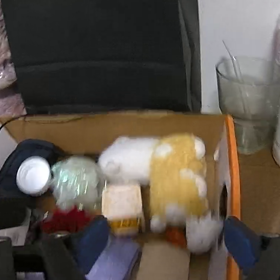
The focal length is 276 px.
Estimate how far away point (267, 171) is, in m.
0.321
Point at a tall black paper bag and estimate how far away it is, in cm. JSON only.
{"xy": [99, 10], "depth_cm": 26.3}
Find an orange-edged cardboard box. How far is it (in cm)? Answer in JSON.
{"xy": [231, 170], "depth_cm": 23.6}
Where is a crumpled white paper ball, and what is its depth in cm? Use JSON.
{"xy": [200, 232], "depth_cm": 23.2}
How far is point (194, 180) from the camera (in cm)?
25.2
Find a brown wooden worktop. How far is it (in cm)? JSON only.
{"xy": [273, 195], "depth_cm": 29.2}
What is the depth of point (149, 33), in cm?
26.6
